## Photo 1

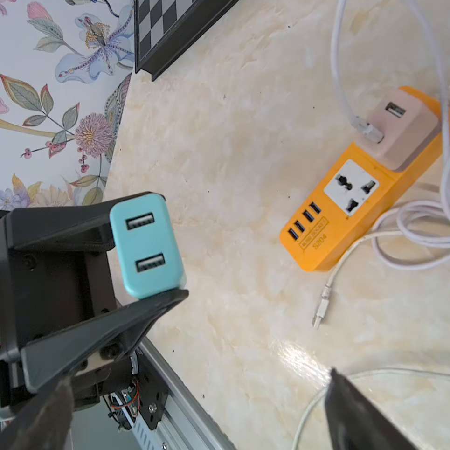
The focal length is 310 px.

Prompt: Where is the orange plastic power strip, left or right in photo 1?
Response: right

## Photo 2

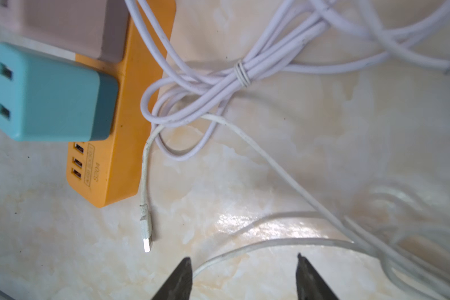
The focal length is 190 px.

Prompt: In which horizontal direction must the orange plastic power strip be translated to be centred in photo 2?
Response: right

